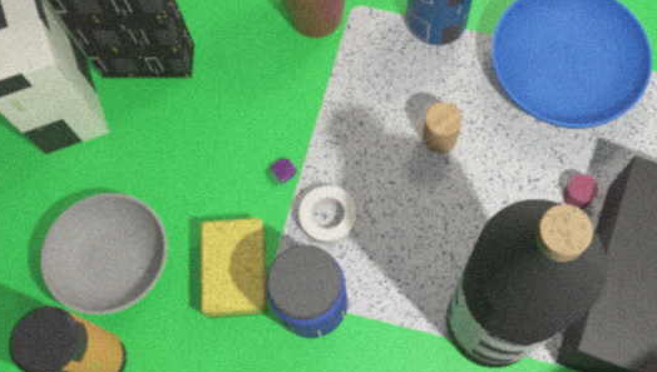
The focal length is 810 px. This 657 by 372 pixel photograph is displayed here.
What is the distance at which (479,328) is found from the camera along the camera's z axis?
1.972ft

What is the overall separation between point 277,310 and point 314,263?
0.049 meters

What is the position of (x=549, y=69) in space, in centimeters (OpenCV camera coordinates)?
(23.0, -12.1, 82.4)

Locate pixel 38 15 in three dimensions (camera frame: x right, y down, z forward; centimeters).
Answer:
(-24.4, -14.4, 70.6)

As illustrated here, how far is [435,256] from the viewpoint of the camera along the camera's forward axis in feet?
2.530

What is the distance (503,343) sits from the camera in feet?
1.962

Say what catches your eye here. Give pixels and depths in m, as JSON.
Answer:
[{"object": "cylinder", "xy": [441, 127], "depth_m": 0.759}, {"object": "sponge", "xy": [233, 268], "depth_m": 0.748}]

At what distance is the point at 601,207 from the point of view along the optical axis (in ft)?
2.551

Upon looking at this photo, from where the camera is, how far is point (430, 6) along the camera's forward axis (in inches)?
30.39

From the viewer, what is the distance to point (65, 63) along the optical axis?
0.741 metres

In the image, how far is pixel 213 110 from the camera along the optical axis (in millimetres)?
834

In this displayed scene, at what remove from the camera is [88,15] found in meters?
0.733
